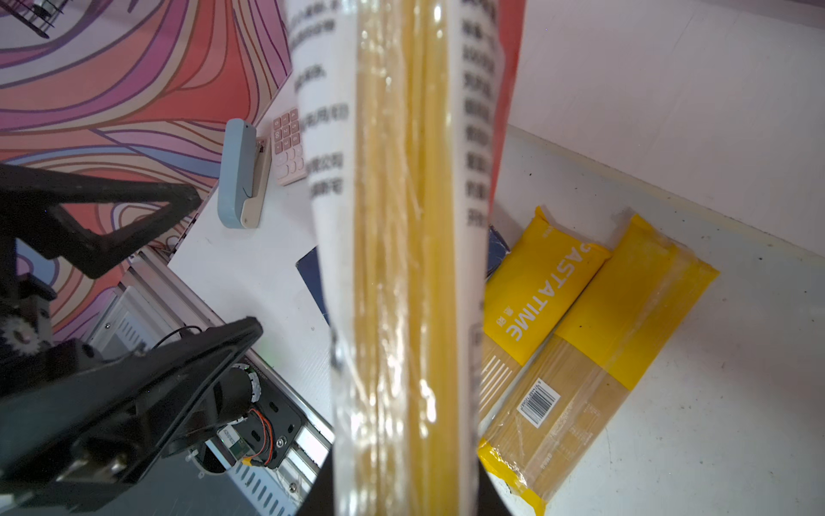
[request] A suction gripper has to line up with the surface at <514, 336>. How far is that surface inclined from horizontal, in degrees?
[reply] about 11°
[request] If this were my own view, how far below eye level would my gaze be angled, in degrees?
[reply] about 73°
